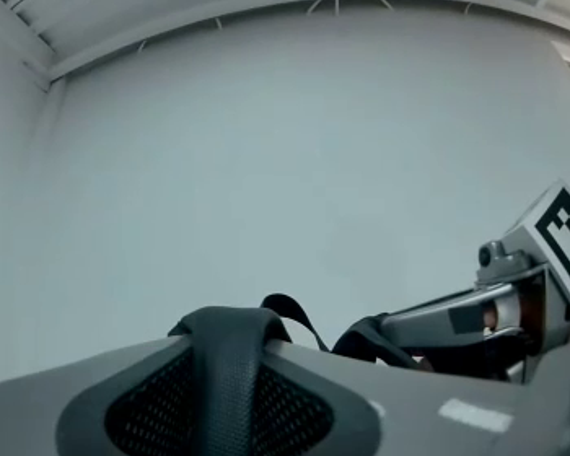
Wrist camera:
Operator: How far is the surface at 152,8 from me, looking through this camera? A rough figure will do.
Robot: The z-distance from the camera to the surface at 152,8 is 125 centimetres.
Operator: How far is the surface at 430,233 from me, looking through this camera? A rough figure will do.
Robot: Seen from the camera, the surface at 430,233 lies at a depth of 103 centimetres.
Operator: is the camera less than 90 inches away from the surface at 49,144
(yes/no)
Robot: Yes.
